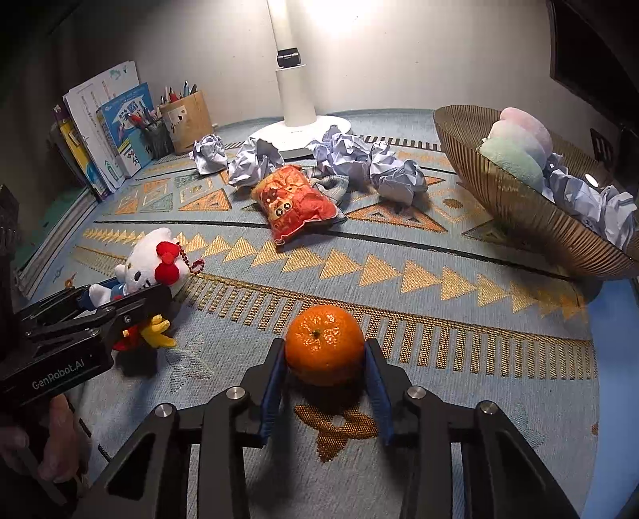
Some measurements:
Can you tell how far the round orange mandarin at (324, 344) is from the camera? ~10.2 cm
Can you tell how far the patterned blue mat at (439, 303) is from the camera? ~13.8 cm
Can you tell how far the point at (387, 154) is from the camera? ~18.0 cm
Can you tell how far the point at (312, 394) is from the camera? ~11.7 cm
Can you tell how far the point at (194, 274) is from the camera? ~17.9 cm
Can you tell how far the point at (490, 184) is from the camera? ~11.8 cm
